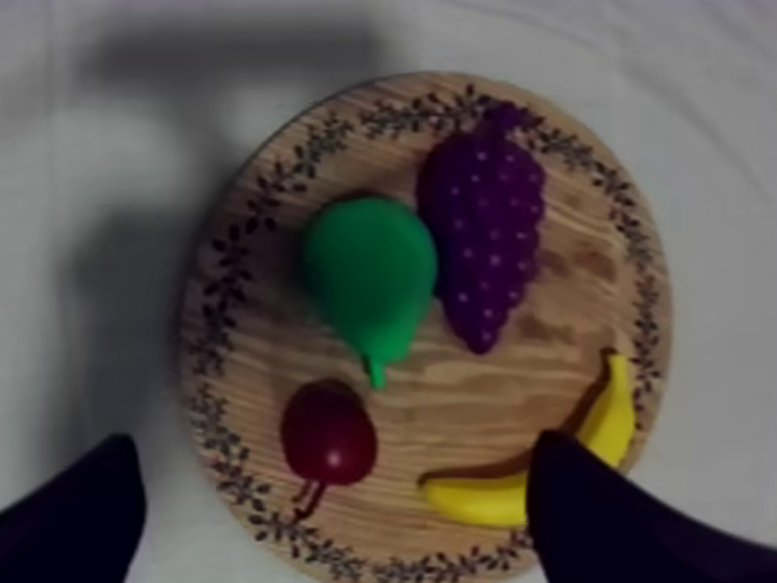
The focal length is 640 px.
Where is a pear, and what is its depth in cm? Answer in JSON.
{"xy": [368, 273], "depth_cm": 28.8}
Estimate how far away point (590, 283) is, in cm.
36.8
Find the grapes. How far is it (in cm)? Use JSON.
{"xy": [485, 221], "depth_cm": 29.9}
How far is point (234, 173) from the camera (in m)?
0.31
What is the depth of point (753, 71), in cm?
39.1
